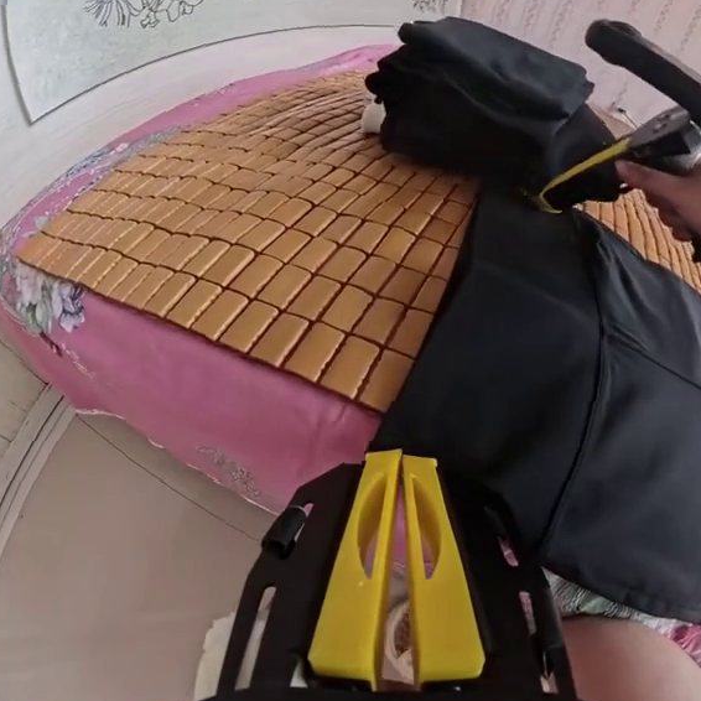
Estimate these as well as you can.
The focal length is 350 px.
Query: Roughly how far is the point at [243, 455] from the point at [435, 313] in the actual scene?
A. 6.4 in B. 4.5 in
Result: A.
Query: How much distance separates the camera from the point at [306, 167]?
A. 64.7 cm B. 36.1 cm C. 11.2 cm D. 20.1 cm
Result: B.
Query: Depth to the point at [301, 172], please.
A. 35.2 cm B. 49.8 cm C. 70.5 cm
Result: A.
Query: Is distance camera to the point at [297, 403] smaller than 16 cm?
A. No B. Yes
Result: A.
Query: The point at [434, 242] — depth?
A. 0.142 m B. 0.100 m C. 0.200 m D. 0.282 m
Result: D.
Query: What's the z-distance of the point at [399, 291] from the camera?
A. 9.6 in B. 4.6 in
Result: A.
